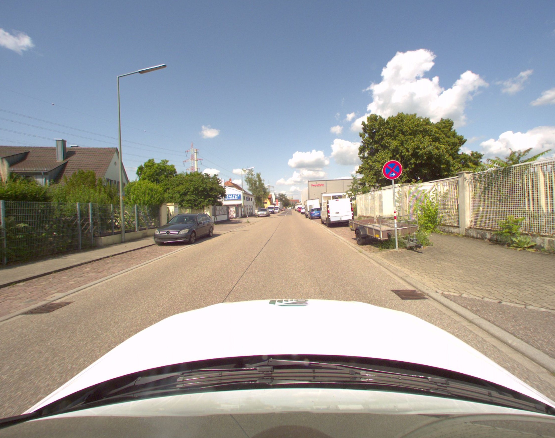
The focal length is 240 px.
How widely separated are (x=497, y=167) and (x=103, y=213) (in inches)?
629

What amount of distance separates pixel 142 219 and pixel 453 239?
1670 centimetres

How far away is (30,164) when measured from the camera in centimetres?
2642

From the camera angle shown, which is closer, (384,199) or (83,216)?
(83,216)

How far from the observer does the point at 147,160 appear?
2940cm

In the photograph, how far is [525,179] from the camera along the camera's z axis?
261 inches

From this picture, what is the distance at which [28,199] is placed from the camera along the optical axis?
8690 millimetres

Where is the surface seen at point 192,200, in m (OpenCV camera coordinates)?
(-8.79, -1.96, 25.39)

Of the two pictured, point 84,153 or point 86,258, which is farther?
point 84,153

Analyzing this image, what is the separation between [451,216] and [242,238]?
31.7ft

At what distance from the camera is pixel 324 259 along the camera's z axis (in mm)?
7035

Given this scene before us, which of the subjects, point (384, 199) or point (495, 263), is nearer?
point (495, 263)

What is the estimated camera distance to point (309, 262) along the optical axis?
6.64m

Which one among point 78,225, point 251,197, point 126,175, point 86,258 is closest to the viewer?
point 86,258

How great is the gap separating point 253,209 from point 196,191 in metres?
30.8

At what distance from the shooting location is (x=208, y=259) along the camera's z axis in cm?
770

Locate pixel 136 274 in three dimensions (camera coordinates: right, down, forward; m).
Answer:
(-3.64, 1.41, 6.46)

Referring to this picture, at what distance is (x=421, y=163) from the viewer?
25856 millimetres

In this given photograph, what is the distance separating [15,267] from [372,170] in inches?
1139

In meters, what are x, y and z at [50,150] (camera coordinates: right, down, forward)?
(-26.65, -7.97, 28.91)

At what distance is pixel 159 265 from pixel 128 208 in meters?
9.83

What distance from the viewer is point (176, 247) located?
1085cm

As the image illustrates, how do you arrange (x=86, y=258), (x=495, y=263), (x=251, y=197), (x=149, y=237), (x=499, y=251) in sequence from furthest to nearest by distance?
(x=251, y=197) → (x=149, y=237) → (x=86, y=258) → (x=499, y=251) → (x=495, y=263)
